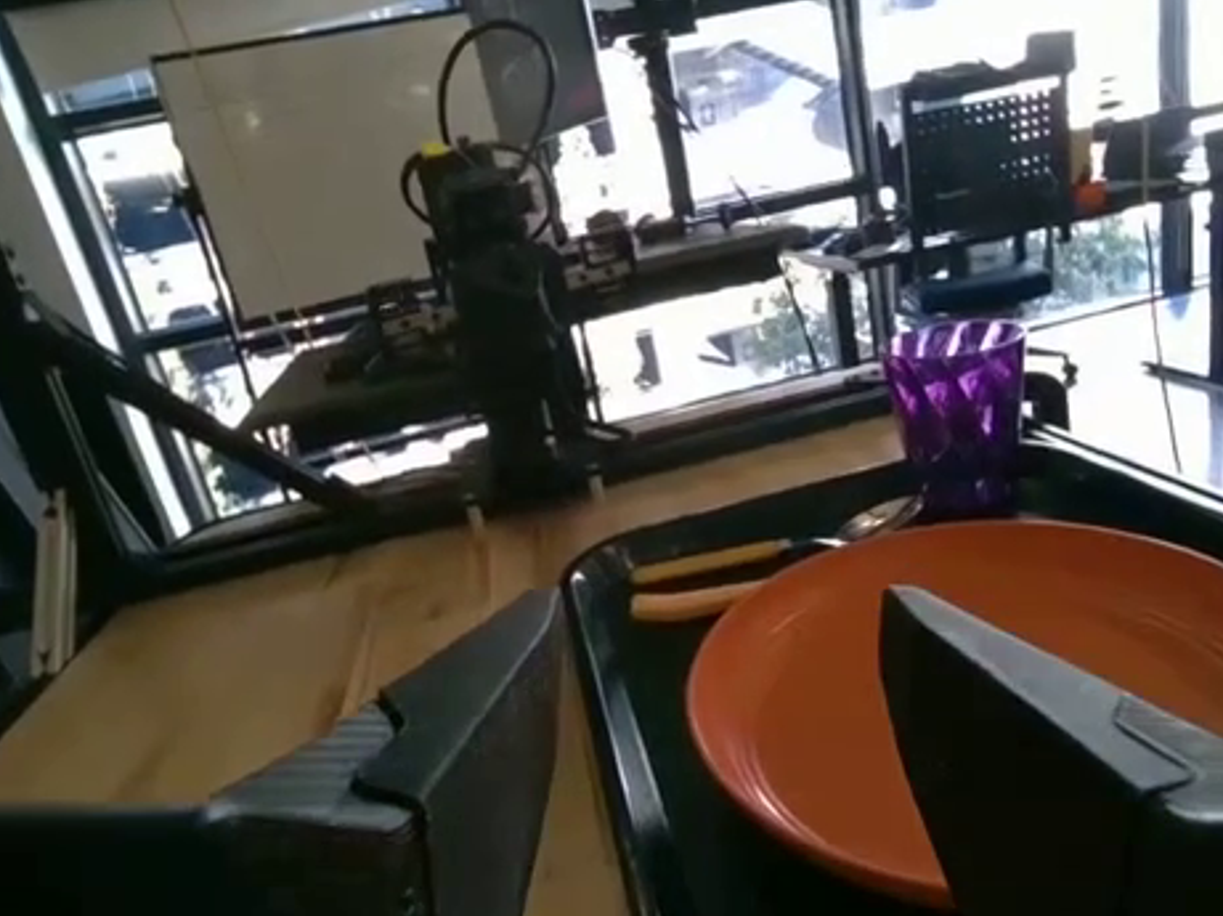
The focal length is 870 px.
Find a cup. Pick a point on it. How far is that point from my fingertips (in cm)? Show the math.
Where the fingertips would meet: pixel (734, 624), depth ~ 10.9 cm
Cup: pixel (956, 362), depth ~ 55.7 cm
Ahead = object depth - fingertip depth = 55.7 - 10.9 = 44.8 cm
Right of the fingertips ~ 18.6 cm
Down from the fingertips ~ -9.2 cm
Total distance = sqrt(ahead**2 + right**2 + down**2) = sqrt(44.8**2 + 18.6**2 + (-9.2)**2) = 49.4 cm
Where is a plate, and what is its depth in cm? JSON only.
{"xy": [1155, 617], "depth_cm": 38.7}
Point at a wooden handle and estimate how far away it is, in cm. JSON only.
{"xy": [749, 553], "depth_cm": 56.6}
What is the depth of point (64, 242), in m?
2.908
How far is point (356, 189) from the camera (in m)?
2.896
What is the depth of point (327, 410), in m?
1.083
